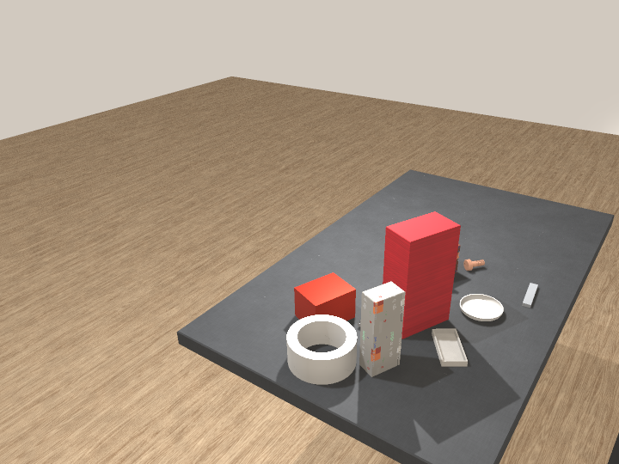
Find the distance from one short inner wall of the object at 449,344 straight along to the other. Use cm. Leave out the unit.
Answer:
7.5
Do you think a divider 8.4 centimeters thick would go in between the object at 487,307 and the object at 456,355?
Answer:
no
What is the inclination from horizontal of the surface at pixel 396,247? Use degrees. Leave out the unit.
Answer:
90
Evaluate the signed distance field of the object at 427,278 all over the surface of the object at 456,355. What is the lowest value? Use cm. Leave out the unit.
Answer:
1.4
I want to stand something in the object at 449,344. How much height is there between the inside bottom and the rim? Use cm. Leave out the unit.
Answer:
0.8
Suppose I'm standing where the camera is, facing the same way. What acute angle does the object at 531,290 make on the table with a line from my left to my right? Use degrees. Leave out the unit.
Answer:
60
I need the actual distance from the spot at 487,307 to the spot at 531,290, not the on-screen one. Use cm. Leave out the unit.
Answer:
10.7
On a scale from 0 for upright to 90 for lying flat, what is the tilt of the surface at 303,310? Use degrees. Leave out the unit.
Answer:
0
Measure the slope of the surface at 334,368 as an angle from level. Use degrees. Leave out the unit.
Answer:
90
